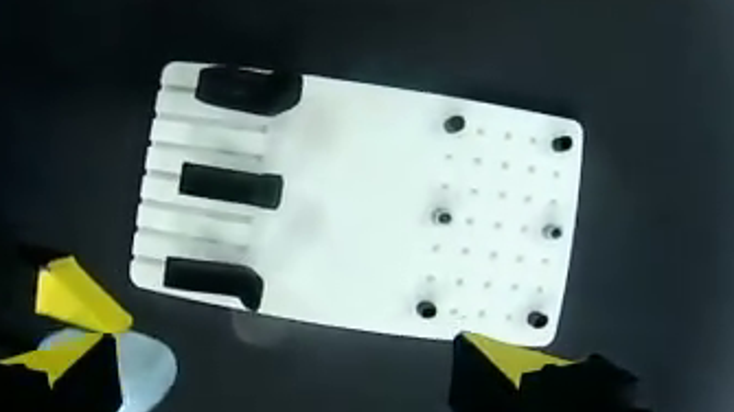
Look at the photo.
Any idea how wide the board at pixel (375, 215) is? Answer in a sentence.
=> The estimated width of the board at pixel (375, 215) is 0.156 metres.
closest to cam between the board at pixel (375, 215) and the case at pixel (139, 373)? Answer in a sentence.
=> Between the board at pixel (375, 215) and the case at pixel (139, 373), the one that comes first in depth is the case.
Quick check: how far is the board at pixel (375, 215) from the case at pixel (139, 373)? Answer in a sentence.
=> The distance separating the board at pixel (375, 215) and the case at pixel (139, 373) is roughly 0.179 metres.
